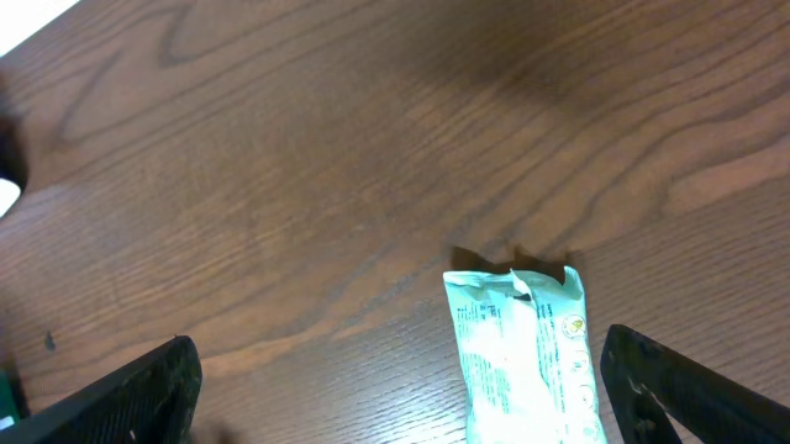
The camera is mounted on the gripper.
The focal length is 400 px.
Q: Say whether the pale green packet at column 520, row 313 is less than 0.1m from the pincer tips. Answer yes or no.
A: no
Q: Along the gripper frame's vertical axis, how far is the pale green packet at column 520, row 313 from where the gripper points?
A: down: 0.067m
